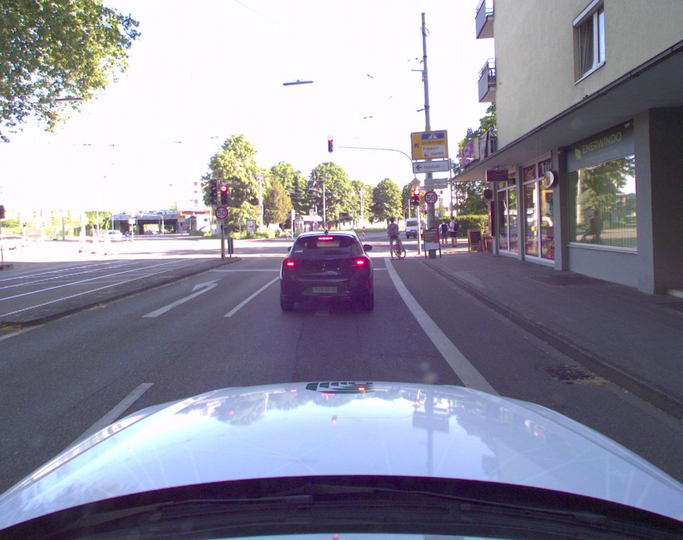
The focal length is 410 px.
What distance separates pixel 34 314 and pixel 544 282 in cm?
960

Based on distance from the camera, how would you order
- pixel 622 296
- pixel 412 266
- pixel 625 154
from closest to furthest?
pixel 622 296 < pixel 625 154 < pixel 412 266

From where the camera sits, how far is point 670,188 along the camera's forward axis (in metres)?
7.02

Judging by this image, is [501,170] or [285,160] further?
[285,160]

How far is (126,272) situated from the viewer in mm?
14500

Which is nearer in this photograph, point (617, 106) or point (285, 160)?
point (617, 106)

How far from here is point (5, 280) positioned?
13213 mm

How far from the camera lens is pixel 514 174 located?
14215 millimetres

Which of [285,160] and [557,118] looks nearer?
[557,118]

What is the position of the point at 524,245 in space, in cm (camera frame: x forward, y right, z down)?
(1372, 606, -84)

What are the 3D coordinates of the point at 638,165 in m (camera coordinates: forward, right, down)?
(7.27, 5.31, -1.87)

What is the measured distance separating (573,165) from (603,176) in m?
0.69

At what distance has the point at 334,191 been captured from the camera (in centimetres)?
7245

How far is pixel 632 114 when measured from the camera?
24.0ft

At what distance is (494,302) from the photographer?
7524 mm

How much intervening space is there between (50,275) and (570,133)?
16680mm

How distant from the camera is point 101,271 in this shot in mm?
15298

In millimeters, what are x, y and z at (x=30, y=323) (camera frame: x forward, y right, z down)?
(6431, -4863, 796)

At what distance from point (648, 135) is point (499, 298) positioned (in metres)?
3.75

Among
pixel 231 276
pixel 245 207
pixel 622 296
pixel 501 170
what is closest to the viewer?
pixel 622 296

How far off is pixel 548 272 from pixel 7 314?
1158 centimetres

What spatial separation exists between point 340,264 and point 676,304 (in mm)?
5211

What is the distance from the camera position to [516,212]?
13.9 m
